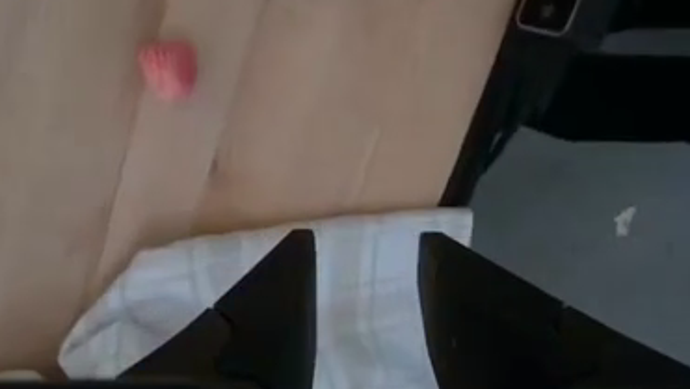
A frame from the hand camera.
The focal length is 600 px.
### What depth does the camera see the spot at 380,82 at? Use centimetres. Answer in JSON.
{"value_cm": 35.6}

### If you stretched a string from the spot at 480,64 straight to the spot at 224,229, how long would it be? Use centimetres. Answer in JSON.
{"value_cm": 18.6}

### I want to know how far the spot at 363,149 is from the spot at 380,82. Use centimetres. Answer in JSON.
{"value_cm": 4.2}

